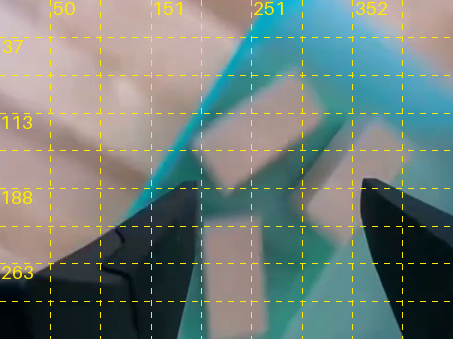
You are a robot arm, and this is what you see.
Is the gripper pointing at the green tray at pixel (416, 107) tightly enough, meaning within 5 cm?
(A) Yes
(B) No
(B) No
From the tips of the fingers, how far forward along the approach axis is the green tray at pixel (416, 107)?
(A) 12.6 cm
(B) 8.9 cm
(A) 12.6 cm
